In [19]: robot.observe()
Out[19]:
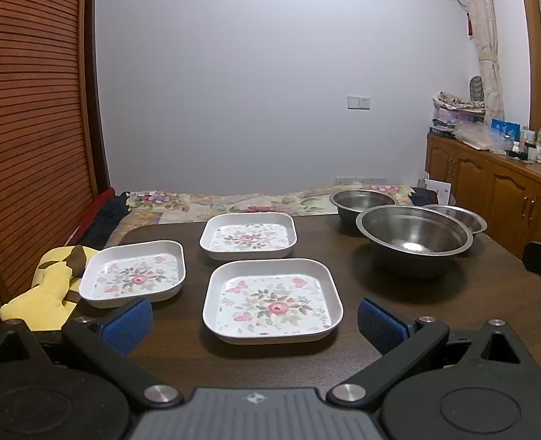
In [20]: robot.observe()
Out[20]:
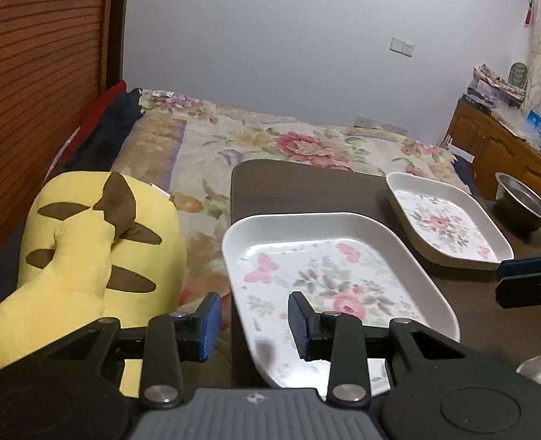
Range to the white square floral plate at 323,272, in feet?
Looking through the camera, the white square floral plate at 323,272 is about 0.8 ft away.
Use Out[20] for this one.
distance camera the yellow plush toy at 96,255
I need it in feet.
The camera is separated from the yellow plush toy at 96,255 by 0.9 ft.
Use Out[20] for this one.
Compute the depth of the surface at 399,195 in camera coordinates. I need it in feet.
The surface at 399,195 lies at roughly 1.2 ft from the camera.
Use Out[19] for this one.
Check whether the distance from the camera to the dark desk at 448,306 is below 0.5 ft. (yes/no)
no
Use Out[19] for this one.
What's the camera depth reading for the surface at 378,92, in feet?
The camera sees the surface at 378,92 at a depth of 7.0 ft.
